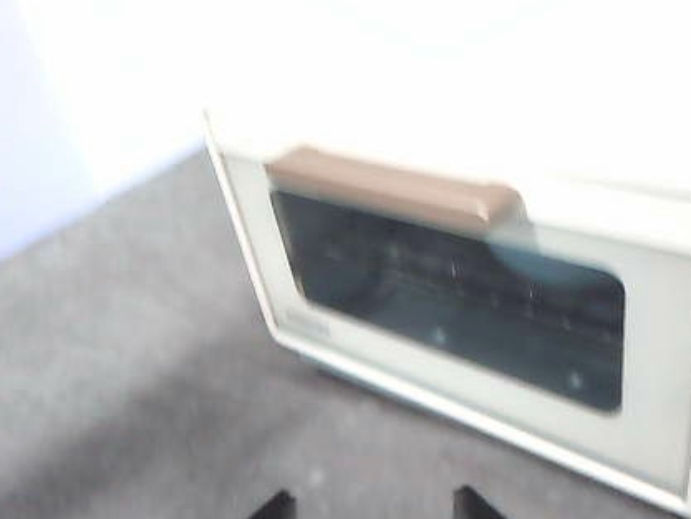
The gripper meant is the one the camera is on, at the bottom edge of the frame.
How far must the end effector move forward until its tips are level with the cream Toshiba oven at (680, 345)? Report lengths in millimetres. About 187 mm.
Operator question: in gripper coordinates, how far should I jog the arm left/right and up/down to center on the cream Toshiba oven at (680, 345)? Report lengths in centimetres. Move 12.9 cm right and 4.6 cm down.
